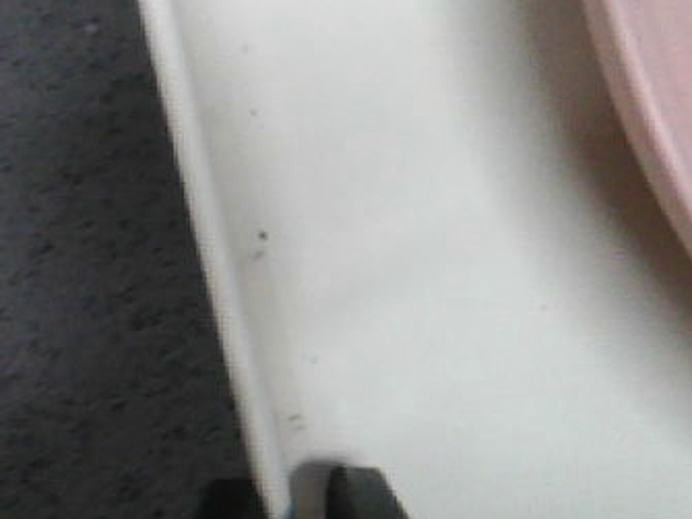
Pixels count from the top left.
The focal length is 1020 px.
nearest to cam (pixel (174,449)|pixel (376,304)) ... Pixel (376,304)
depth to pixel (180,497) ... 8.4 inches
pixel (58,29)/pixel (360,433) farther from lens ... Pixel (58,29)
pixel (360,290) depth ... 4.6 inches
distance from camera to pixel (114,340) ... 8.7 inches
